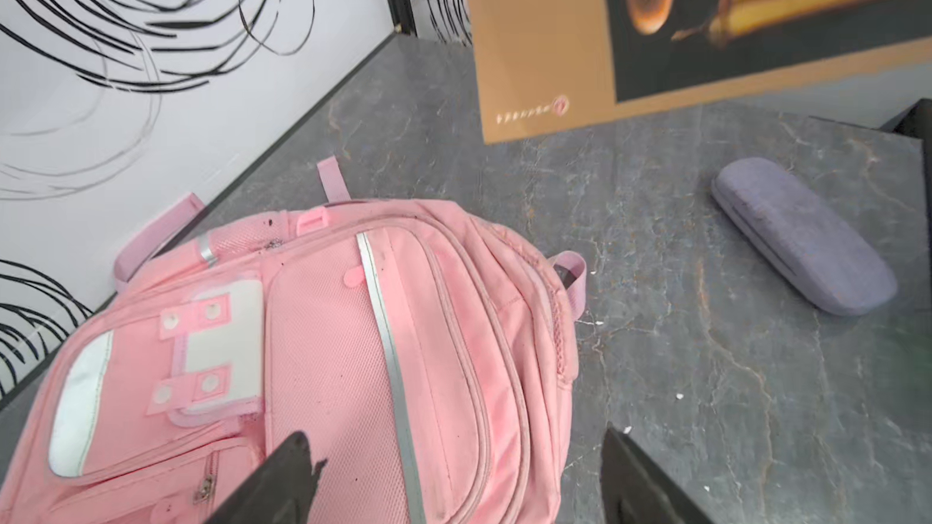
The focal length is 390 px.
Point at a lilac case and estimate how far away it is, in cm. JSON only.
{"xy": [805, 240], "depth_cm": 33.1}
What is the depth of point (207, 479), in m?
0.267
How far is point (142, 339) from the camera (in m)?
0.337
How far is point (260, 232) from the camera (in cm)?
40.9
